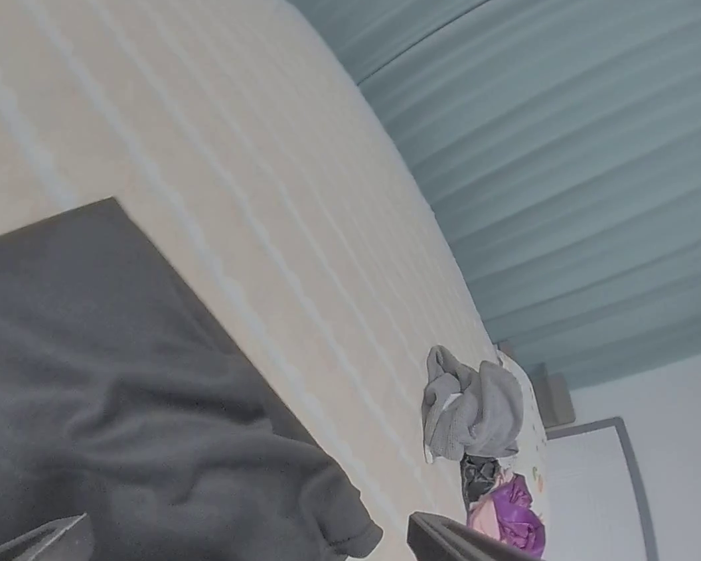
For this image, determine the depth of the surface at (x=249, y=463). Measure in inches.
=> The surface at (x=249, y=463) sits about 6.9 inches away.
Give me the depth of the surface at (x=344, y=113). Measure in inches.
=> Estimated at 32.1 inches.
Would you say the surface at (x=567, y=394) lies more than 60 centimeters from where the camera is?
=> yes
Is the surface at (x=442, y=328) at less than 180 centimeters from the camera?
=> yes
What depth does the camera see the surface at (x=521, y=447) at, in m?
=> Maybe 0.893 meters.
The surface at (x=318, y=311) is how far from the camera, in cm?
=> The depth is 33.4 centimeters.
